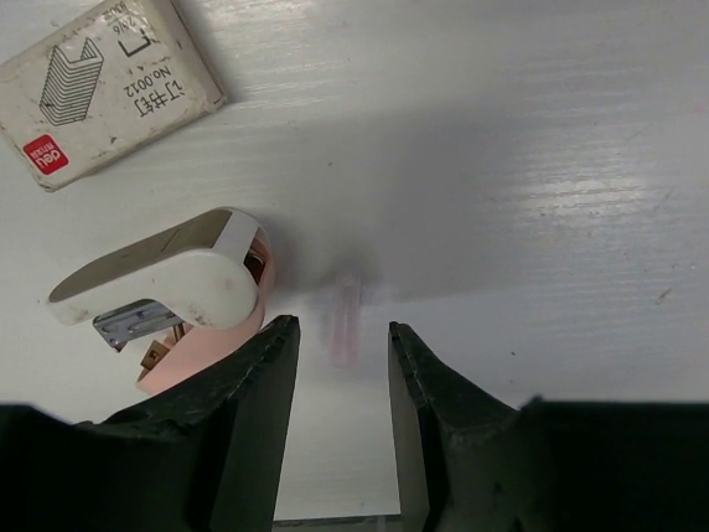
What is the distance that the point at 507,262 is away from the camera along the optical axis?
0.153 meters

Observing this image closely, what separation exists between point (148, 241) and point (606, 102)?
0.136 meters

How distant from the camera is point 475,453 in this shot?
45 mm

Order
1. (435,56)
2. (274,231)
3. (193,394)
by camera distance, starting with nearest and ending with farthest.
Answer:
(193,394)
(435,56)
(274,231)

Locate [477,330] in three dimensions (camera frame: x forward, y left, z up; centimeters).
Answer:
(16.6, -4.2, -2.2)

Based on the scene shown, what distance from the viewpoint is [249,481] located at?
9.1cm

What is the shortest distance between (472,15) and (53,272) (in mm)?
149

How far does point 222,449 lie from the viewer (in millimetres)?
74

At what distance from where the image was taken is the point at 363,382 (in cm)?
18.0

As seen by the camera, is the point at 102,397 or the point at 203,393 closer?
the point at 203,393

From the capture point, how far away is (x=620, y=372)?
174 millimetres

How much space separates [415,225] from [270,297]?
5.3 centimetres

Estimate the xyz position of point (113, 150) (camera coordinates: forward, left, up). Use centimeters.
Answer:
(12.4, 6.1, 2.9)

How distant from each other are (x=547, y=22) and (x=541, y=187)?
0.142 ft

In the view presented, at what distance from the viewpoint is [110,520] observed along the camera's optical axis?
0.049 m

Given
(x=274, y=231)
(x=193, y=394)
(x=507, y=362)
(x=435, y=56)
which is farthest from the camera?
(x=507, y=362)

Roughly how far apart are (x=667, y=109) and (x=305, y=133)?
98 mm

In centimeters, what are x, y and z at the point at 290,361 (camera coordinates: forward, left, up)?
(13.9, 1.8, -2.7)

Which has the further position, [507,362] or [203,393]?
[507,362]

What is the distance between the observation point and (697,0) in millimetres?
117

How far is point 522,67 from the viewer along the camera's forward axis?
0.412ft

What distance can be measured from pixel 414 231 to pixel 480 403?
7.5cm

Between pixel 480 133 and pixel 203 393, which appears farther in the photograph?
pixel 480 133
